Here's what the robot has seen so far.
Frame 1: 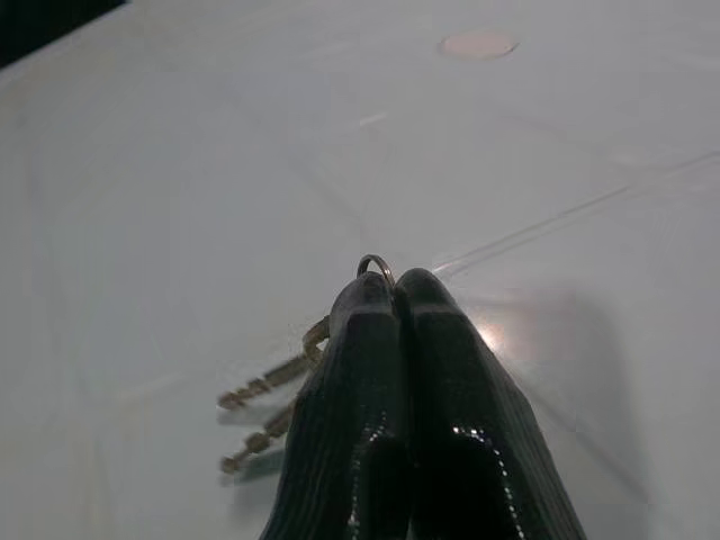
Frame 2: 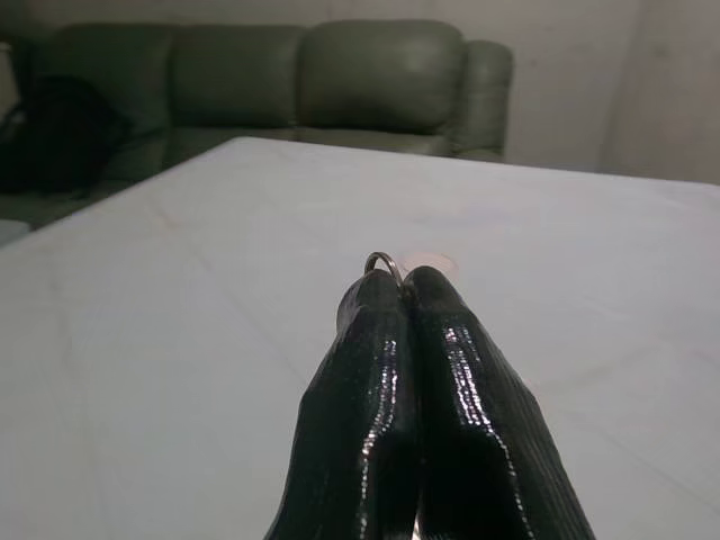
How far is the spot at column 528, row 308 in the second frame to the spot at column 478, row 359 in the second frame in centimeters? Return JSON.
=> {"value_cm": 29.8}
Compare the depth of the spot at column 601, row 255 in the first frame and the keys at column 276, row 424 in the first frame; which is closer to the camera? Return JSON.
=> {"value": "keys at column 276, row 424 in the first frame"}
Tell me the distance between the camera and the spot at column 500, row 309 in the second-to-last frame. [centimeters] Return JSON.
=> {"value_cm": 14.4}
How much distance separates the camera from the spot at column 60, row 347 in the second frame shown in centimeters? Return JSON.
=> {"value_cm": 29.1}
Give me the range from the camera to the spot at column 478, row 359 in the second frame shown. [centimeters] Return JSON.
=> {"value_cm": 6.6}
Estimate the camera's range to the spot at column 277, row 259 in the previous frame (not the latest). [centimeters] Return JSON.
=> {"value_cm": 17.4}
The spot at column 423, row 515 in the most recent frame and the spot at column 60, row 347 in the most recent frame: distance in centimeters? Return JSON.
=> {"value_cm": 30.1}
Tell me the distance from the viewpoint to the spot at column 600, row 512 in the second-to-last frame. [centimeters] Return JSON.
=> {"value_cm": 10.0}
